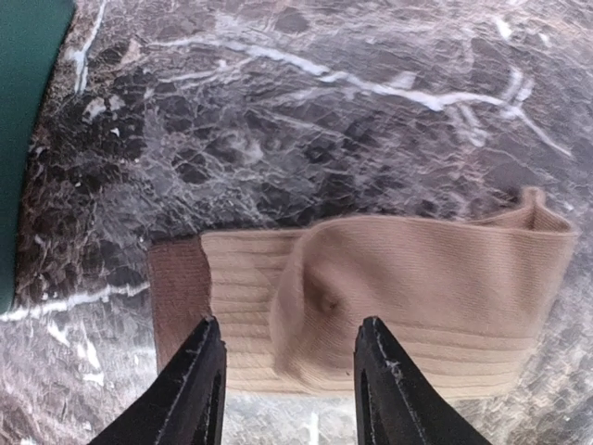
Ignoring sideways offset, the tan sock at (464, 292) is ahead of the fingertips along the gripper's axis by 26 mm.
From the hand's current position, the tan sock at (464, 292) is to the right.
